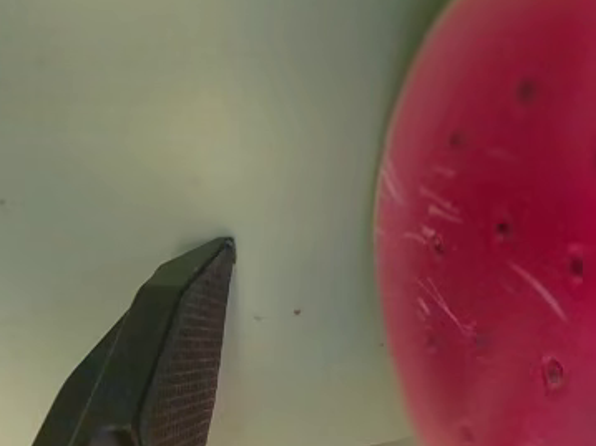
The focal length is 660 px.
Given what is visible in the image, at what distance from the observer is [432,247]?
11.4 centimetres

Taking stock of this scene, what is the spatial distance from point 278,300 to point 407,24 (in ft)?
0.203

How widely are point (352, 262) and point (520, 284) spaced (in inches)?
1.91

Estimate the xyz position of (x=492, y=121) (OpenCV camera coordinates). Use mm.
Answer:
(29, -15, 95)

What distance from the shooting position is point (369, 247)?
0.461 feet

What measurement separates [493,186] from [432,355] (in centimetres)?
3.7

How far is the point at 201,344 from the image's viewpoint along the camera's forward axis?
110 millimetres

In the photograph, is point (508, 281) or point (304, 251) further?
point (304, 251)

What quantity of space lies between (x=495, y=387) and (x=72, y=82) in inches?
3.32

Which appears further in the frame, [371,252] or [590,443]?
[371,252]

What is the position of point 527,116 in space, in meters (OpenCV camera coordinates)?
(0.033, -0.015, 0.090)

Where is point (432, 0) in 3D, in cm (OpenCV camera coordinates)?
(2.5, -4.1, 11.7)

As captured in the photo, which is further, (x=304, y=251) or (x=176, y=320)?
(x=304, y=251)

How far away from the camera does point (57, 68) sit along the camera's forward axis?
0.105m

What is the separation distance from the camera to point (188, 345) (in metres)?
0.103

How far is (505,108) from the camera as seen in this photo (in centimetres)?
9.3

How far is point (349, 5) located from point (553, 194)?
4.9 cm

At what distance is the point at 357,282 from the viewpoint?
144mm

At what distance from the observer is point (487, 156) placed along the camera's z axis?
0.098 meters

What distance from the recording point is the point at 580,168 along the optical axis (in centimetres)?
8.6
